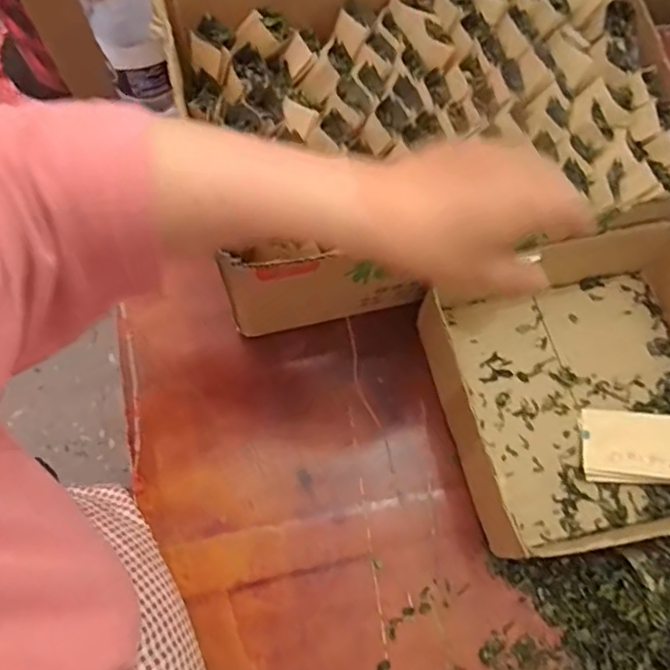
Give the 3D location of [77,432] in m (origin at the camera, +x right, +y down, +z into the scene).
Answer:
(-0.607, 0.231, 1.323)

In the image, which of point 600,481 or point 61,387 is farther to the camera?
point 61,387

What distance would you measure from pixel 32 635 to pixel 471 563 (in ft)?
1.041

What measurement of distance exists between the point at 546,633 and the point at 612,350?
0.785 feet

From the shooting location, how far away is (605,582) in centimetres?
41.1

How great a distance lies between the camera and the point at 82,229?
0.261 m

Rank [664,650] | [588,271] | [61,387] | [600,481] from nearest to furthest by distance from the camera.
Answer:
[664,650] → [600,481] → [588,271] → [61,387]

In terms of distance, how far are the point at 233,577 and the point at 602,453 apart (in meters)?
0.308

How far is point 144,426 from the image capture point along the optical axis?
1.542 ft

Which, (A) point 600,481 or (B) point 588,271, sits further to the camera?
(B) point 588,271

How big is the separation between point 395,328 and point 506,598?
23.3cm

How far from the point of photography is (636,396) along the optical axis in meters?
0.487

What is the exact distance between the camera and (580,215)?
286mm

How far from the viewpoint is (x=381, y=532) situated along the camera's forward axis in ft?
1.458

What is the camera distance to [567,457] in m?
0.464

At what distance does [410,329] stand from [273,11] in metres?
0.295

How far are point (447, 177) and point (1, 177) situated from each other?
0.646ft

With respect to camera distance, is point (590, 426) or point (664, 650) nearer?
point (664, 650)

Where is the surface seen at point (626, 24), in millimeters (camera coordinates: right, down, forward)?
(255, -271, 516)

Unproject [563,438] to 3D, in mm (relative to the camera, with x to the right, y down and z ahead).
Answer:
(187, 86, 471)

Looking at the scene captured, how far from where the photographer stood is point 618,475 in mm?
451

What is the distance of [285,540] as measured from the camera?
1.457ft

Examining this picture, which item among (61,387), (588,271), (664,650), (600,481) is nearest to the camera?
(664,650)
